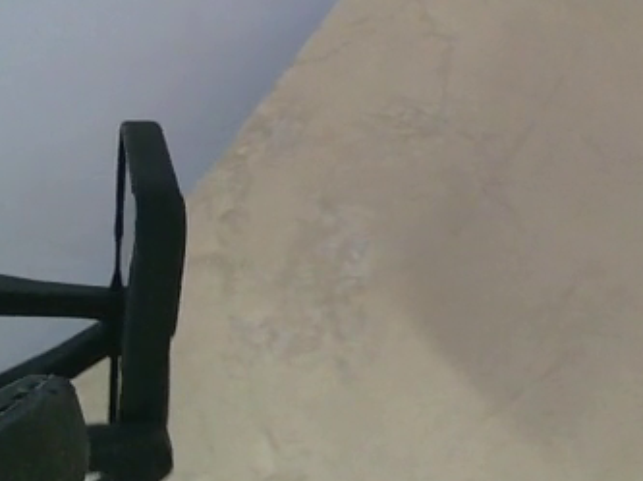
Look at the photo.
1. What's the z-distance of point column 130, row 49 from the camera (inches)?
24.8 inches
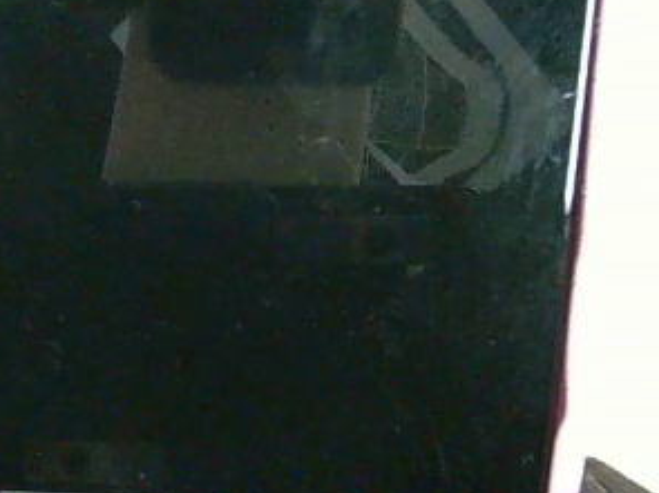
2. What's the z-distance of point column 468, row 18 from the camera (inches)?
3.3 inches
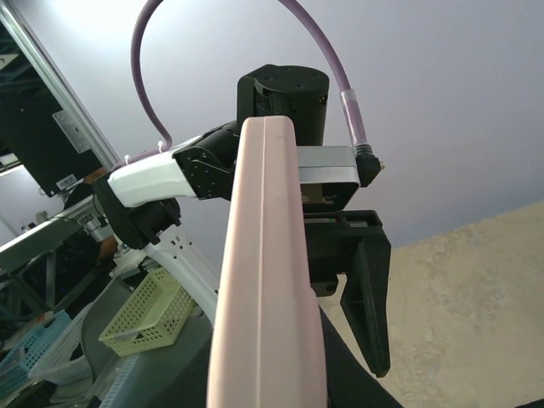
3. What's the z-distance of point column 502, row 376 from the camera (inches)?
17.0 inches
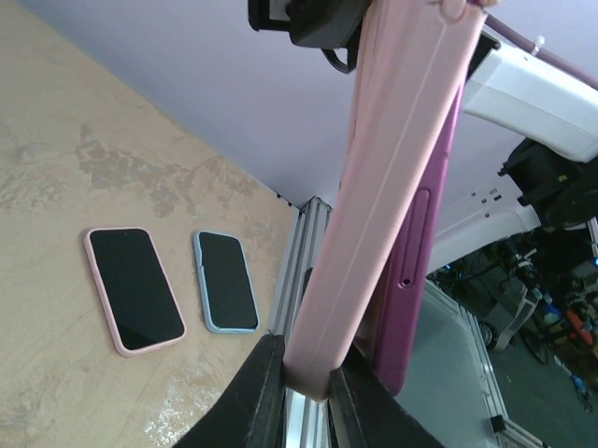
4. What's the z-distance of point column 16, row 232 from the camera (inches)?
14.3 inches
